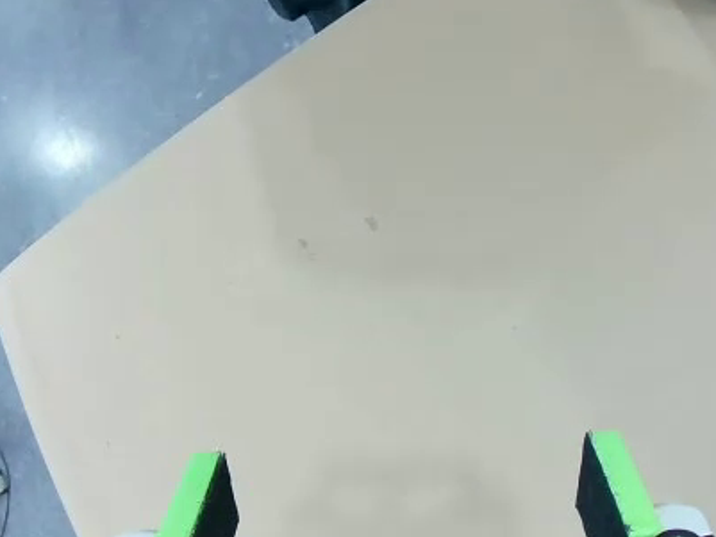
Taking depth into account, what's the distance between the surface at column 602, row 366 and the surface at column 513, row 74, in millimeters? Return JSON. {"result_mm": 244}
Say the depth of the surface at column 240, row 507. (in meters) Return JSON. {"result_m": 0.480}
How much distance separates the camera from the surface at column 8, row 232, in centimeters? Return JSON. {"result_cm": 174.5}
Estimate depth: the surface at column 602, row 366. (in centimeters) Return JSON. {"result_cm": 43.5}
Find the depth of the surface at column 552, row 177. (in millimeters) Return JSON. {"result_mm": 477}
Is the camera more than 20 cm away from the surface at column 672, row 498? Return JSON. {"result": true}
